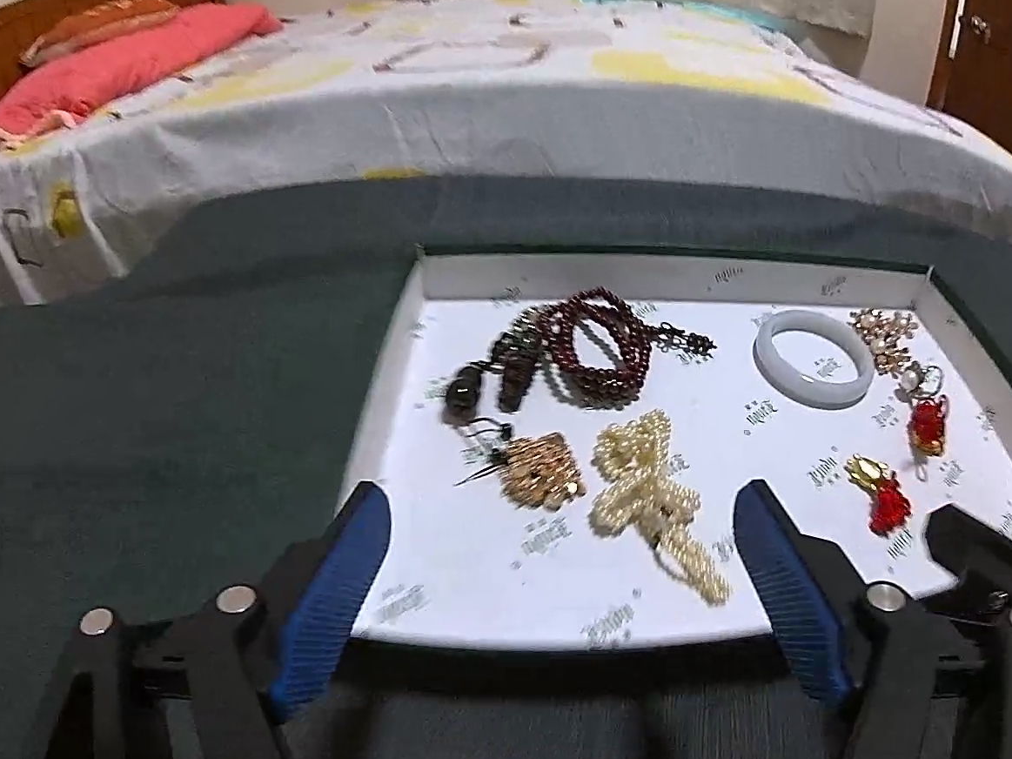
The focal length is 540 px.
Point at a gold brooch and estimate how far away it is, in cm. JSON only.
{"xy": [538, 473], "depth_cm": 20.7}
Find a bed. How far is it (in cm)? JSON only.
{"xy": [477, 121], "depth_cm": 48.1}
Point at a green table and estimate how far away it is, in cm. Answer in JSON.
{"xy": [129, 417], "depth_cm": 22.4}
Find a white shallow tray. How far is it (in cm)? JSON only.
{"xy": [477, 574], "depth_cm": 18.1}
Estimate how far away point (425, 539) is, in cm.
19.1
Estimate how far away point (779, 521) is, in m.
0.10
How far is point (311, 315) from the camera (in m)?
0.30
